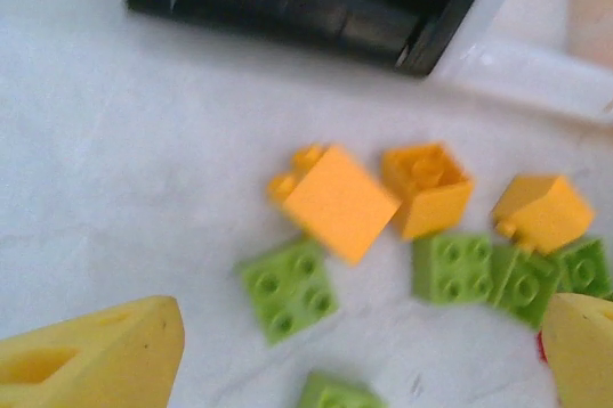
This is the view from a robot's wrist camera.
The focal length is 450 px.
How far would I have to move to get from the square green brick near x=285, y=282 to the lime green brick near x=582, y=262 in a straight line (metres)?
~0.158 m
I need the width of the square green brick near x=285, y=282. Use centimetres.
~3.0 cm
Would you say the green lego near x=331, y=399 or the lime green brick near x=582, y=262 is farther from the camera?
The lime green brick
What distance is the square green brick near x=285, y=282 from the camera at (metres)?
~0.176 m
